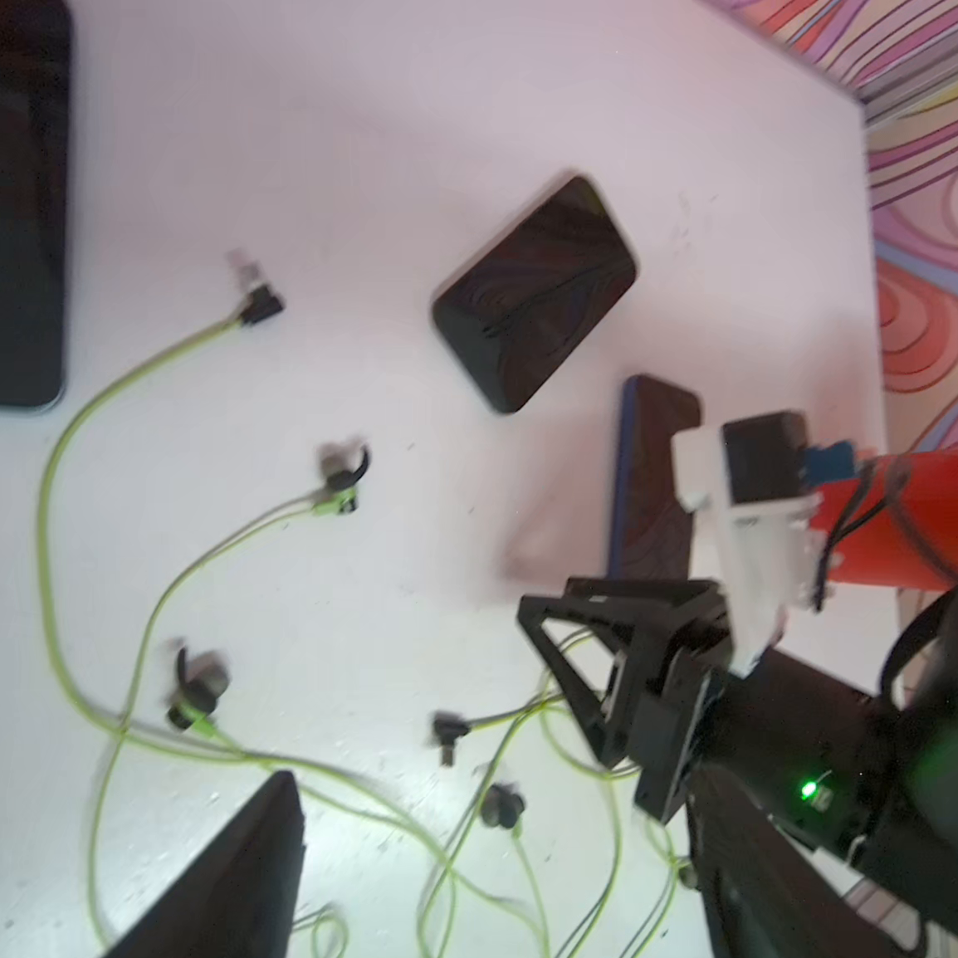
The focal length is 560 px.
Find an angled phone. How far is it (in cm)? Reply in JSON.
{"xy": [530, 293], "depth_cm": 32.3}
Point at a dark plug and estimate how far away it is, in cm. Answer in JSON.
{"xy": [261, 300], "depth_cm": 24.1}
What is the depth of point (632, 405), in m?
0.36
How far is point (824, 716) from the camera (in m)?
0.21
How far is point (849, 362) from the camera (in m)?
0.54
